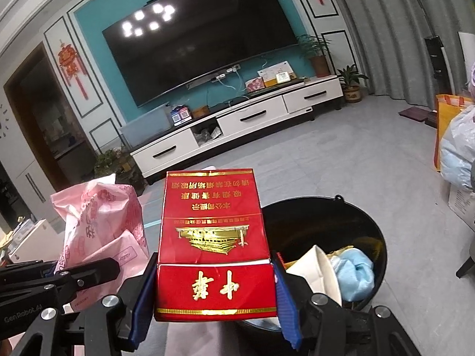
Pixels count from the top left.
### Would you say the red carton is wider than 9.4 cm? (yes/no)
no

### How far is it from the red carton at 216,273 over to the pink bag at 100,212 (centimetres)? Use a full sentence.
The red carton at 216,273 and the pink bag at 100,212 are 12.2 cm apart.

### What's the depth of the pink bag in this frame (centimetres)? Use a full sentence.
The distance from the camera to the pink bag is 17.1 cm.

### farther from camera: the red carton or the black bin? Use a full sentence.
Depth comparison of the red carton and the black bin: the farther is the black bin.

